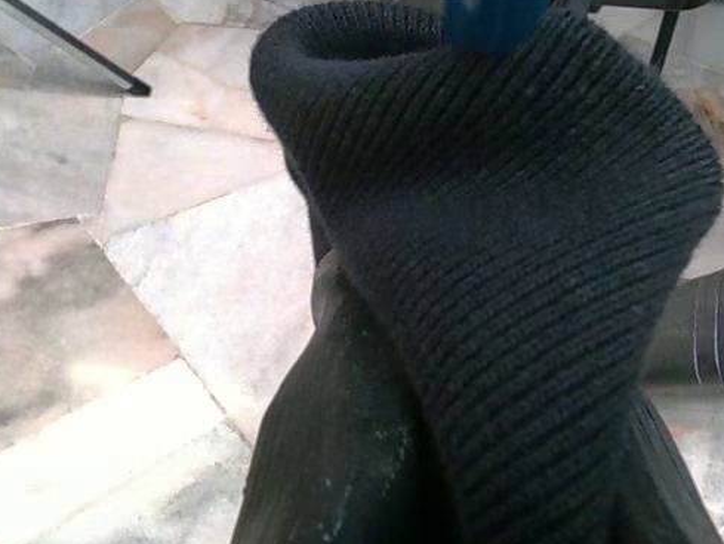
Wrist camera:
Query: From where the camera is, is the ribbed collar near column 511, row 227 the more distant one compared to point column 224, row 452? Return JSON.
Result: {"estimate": false}
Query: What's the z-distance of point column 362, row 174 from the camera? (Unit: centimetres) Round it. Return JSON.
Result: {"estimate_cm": 6}
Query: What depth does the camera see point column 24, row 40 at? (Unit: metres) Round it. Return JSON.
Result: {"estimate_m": 1.05}
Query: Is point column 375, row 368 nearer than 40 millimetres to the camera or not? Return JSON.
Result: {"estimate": false}
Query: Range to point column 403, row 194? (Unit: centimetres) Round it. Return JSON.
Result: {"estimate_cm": 6}
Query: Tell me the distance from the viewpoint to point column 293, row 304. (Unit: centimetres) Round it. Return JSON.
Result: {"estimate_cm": 87}
